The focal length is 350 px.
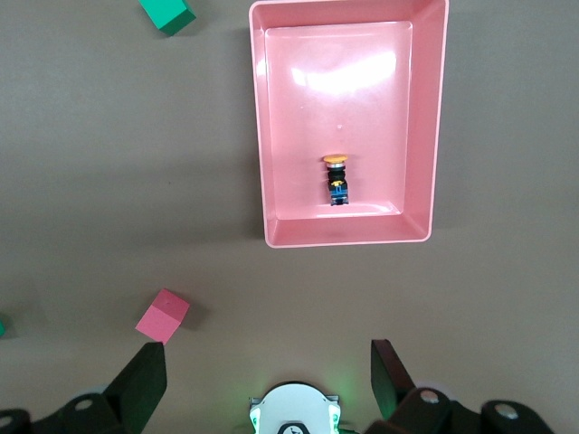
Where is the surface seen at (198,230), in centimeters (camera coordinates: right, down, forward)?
(-16.2, 2.0, 61.1)

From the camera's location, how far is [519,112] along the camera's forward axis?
54.3cm

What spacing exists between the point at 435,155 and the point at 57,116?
0.577 metres

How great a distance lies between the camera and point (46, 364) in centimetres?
70.7

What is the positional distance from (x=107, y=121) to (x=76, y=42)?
11.7 cm

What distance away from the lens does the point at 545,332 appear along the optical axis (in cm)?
67.2

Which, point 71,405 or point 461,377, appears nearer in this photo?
point 71,405

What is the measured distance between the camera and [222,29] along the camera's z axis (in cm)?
51.0

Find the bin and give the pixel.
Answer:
[258,136]

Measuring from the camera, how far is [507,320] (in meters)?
0.665

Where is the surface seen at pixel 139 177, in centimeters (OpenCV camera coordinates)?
(-25.3, -6.8, 58.1)

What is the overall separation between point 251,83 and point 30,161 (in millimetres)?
389

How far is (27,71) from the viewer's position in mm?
530

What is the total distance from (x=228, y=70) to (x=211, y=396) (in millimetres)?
635

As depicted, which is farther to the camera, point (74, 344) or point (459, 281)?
point (74, 344)

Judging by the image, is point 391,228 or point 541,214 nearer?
point 391,228

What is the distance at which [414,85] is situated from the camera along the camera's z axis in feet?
1.688

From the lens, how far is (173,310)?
2.029 feet
